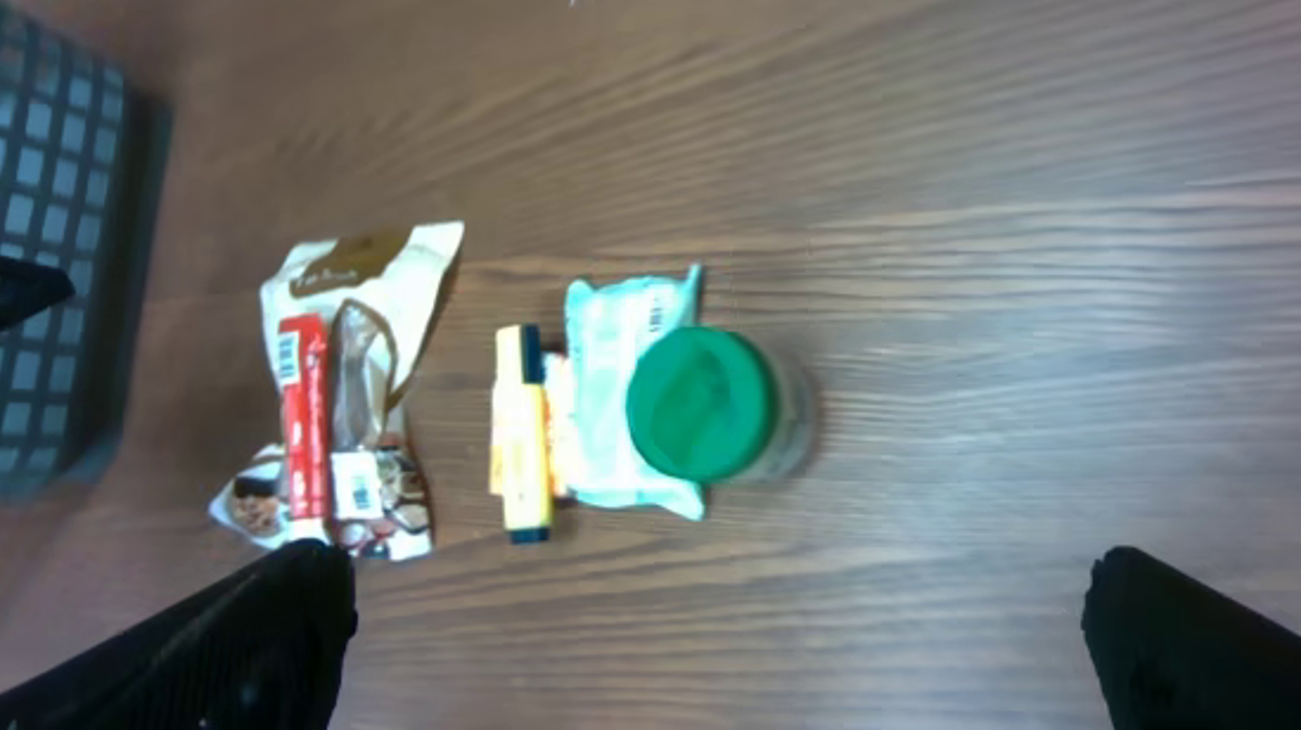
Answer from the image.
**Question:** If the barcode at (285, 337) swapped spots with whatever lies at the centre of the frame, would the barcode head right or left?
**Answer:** Right.

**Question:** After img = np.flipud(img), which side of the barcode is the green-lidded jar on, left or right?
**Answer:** Right.

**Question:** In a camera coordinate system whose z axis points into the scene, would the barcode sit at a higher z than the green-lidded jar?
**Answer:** Yes.

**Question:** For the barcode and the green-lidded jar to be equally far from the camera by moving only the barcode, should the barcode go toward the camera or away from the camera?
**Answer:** Toward the camera.

